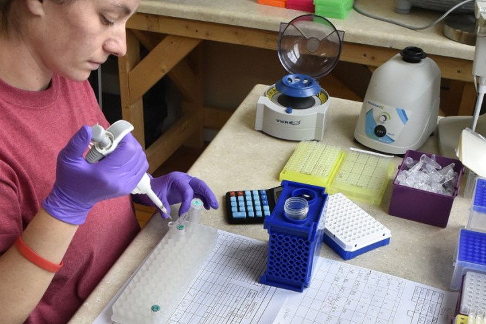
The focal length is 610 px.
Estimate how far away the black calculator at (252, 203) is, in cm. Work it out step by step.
Edge pixels: (224, 197), (281, 191)
Actual size ~ 10.6 cm
Size in pixels = sqrt((281 - 224)**2 + (197 - 191)**2) = 57 px
Depth = focal length * actual size / size in pixels = 610 * 10.6 / 57 = 113.4 cm
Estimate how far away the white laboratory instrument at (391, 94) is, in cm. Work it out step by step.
Edge pixels: (404, 49), (403, 155)
Actual size ~ 22.6 cm
Size in pixels = sqrt((404 - 403)**2 + (155 - 49)**2) = 106 px
Depth = focal length * actual size / size in pixels = 610 * 22.6 / 106 = 130.1 cm
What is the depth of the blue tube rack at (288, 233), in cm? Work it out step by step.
Edge pixels: (302, 183), (282, 288)
Actual size ~ 16.4 cm
Size in pixels = sqrt((302 - 282)**2 + (288 - 183)**2) = 107 px
Depth = focal length * actual size / size in pixels = 610 * 16.4 / 107 = 93.5 cm
